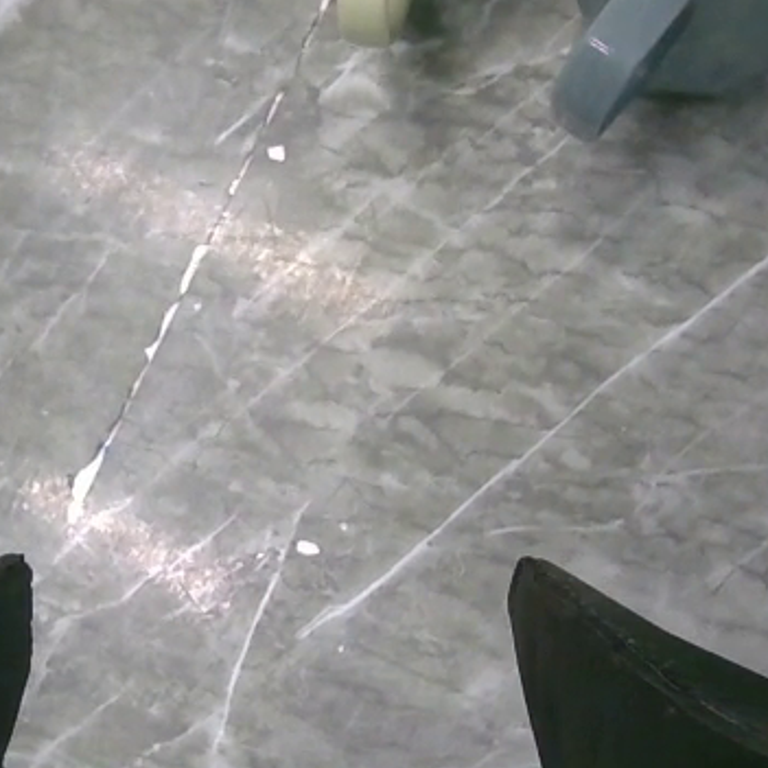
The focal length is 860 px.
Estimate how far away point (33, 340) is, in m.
0.33
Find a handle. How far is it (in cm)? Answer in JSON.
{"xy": [631, 33], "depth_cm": 19.6}
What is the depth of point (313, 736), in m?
0.31
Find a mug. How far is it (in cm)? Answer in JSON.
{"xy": [685, 22], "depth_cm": 20.9}
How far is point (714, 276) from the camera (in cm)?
28.7
